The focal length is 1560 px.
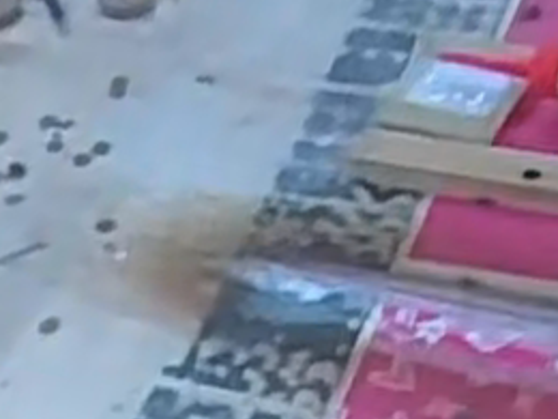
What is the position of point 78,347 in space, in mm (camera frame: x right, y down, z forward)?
(-99, 68, 771)

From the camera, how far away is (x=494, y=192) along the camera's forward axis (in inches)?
32.07

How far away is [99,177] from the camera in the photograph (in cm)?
87.5

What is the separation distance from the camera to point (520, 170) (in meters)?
0.81

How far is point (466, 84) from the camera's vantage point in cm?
88.1

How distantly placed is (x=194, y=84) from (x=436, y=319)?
0.804 feet

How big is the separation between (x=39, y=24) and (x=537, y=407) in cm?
44.1

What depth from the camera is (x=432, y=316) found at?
29.88 inches

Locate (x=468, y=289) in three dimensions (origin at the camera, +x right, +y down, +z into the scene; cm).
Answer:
(9.4, 3.9, 77.1)

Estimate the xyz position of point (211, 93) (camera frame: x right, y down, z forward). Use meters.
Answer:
(-0.039, -0.067, 0.912)

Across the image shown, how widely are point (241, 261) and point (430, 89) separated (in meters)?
0.16

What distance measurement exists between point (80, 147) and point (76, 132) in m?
0.02

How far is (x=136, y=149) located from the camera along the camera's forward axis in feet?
2.91

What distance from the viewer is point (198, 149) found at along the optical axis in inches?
34.58

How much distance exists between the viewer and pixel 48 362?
30.13 inches

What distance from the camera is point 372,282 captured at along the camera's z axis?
0.78 metres
